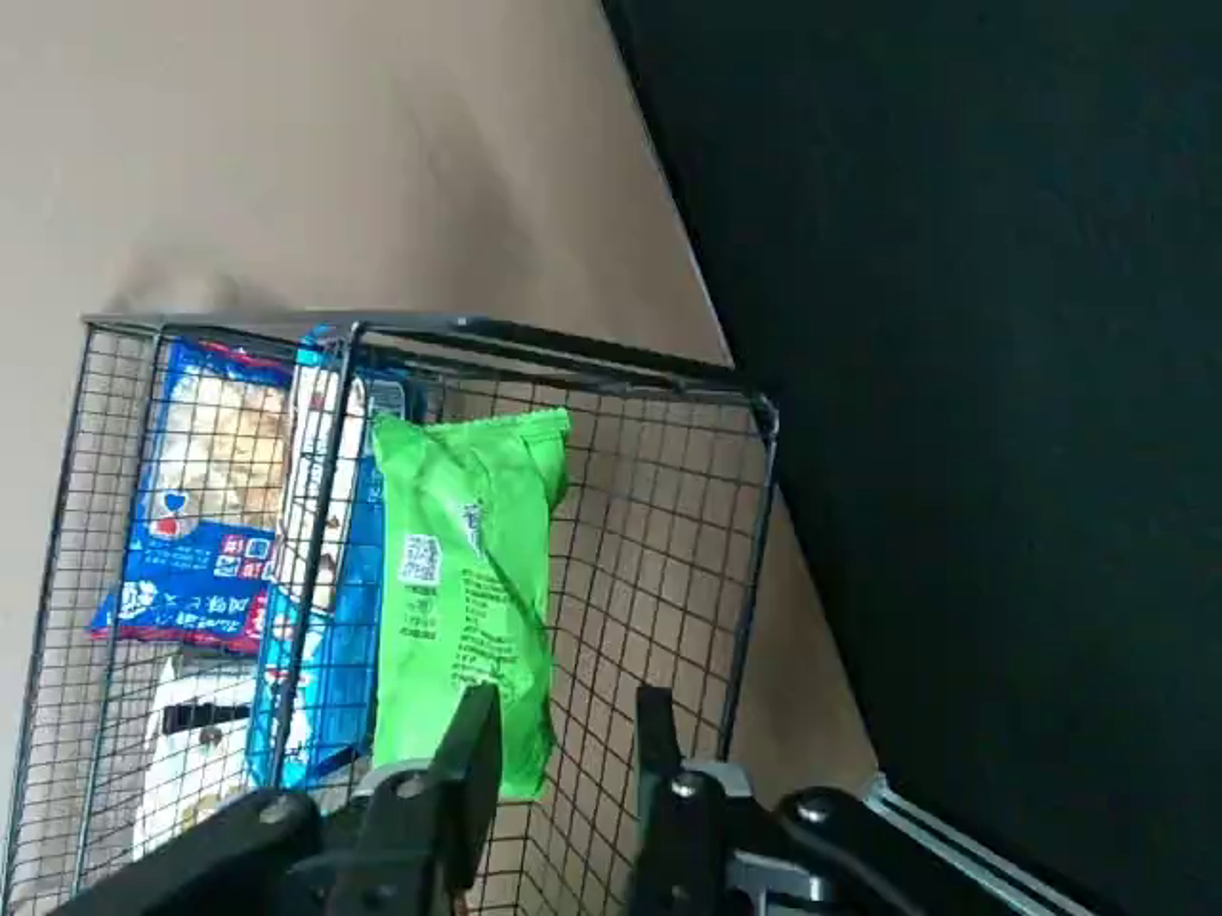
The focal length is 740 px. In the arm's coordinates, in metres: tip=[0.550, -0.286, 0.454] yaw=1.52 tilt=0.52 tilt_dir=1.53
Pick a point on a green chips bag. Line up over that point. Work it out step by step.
Green chips bag: at (468, 590)
Where the gripper would land: (532, 684)
Offset right in the picture ≈ -0.011 m
Offset up in the picture ≈ 0.022 m
Picture right, in the arm's axes = (cos(yaw), sin(yaw)) = (cos(1.52), sin(1.52)) = (0.051, 0.999)
Picture up, in the arm's axes = (-sin(yaw), cos(yaw)) = (-0.999, 0.051)
Move = offset right * picture right + offset up * picture up = -0.011 * (0.051, 0.999) + 0.022 * (-0.999, 0.051) = (-0.023, -0.010) m
Target = tip + move = (0.550, -0.286) + (-0.023, -0.010) = (0.527, -0.296) m
Distance to move = sqrt((-0.023)^2 + (-0.010)^2) = 0.025 m
Lined up before moving (within 0.02 m)? 0.025 >= 0.02, so no
